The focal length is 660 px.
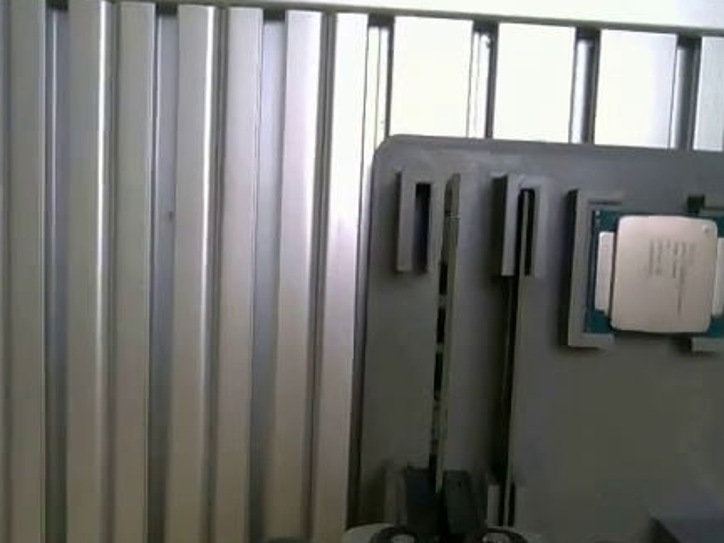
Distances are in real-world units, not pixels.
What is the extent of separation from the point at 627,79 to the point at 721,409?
5.26 inches

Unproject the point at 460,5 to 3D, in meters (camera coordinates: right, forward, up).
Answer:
(0.037, 0.252, 0.100)

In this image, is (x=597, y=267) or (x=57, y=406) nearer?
(x=597, y=267)

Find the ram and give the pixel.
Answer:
[439, 376]

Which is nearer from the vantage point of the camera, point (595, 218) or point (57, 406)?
point (595, 218)

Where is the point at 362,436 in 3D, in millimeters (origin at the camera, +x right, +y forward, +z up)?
(0, 253, -64)

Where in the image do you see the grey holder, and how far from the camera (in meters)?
[599, 443], 0.251 meters

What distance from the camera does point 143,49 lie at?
25.2cm

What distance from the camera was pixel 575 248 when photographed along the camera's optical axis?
238 millimetres

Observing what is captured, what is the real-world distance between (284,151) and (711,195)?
6.27 inches

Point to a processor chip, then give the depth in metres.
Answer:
(662, 274), 0.235 metres

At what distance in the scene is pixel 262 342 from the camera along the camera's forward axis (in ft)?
0.845

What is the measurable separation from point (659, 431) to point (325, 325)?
13.6 centimetres

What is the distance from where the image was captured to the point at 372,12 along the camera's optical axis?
0.253 m

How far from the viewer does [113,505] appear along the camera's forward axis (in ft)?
0.841

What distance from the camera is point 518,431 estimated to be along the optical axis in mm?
250

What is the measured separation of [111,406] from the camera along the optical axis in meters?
0.256

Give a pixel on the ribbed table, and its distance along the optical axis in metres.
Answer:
(98, 309), 0.255 metres

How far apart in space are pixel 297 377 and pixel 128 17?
15.0 cm

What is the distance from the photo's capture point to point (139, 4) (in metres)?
0.251

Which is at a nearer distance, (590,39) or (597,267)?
(597,267)
